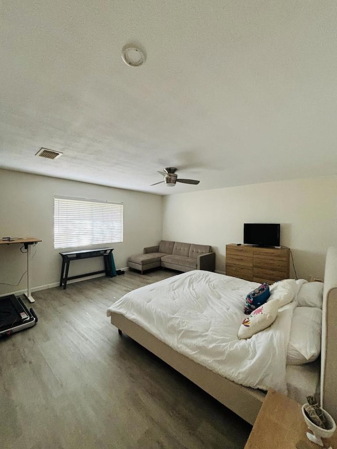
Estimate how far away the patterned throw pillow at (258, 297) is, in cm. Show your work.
Endpoints: (244, 308), (269, 289)
Physical span: about 35.0 cm
Span in the image = sqrt((269 - 244)^2 + (308 - 289)^2) = 31 px
Focal length: about 180 px
Distance from the camera = focal length * physical span / span in the image = 180 * 35.0 / 31 = 203.2 cm
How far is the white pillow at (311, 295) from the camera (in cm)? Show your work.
Endpoints: (310, 281), (310, 307)
Physical span: about 28.6 cm
Span in the image = 307 - 281 = 26 px
Distance from the camera = focal length * physical span / span in the image = 180 * 28.6 / 26 = 198.0 cm
